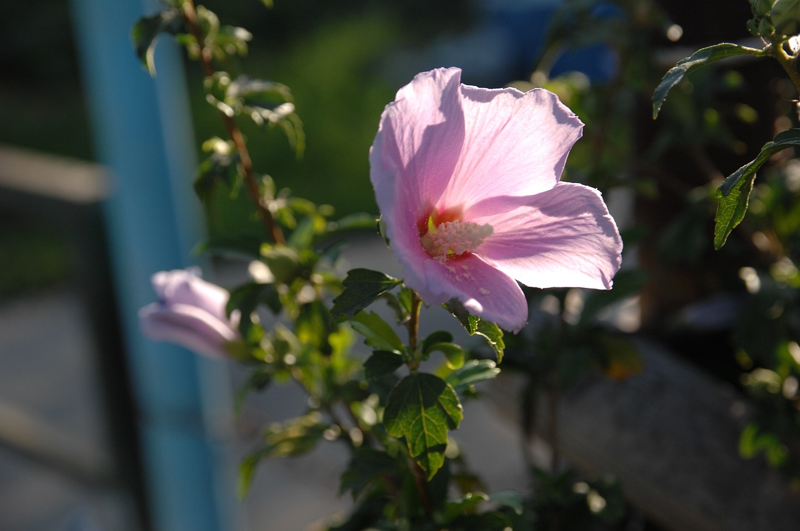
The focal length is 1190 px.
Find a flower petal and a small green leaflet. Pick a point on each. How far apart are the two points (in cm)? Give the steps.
Flower petal: pixel (417, 145), depth ≈ 34.9 cm
Small green leaflet: pixel (695, 65), depth ≈ 34.0 cm
Difference across the image ≈ 8.2 cm
Depth difference = 34.9 − 34.0 = 0.9 cm
Total distance = √(difference across the image² + depth difference²) = √(8.2² + 0.9²) = 8.2 cm
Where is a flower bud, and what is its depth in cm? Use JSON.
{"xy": [190, 313], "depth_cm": 47.4}
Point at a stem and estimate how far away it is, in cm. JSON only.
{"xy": [414, 325], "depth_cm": 37.4}
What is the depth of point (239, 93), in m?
0.436
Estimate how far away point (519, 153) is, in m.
0.363
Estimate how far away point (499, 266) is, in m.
0.368
